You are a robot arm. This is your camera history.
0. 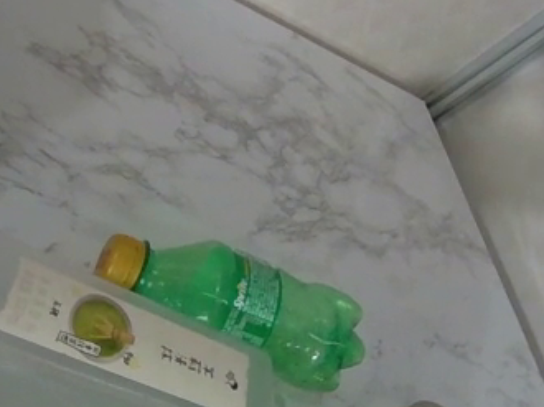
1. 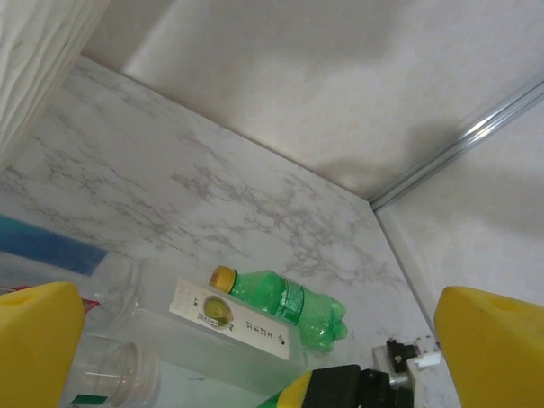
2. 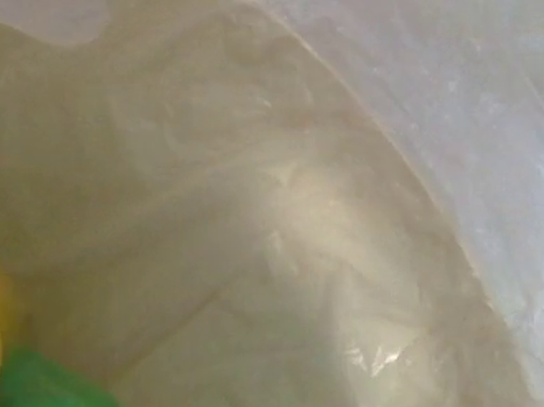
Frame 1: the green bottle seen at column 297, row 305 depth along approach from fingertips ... 192 millimetres.
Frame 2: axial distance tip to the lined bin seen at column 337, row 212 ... 102 millimetres.
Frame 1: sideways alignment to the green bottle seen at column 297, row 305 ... Right 39 millimetres.
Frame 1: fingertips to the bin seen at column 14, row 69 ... 201 millimetres.
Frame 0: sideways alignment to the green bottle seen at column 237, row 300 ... Left 29 millimetres.
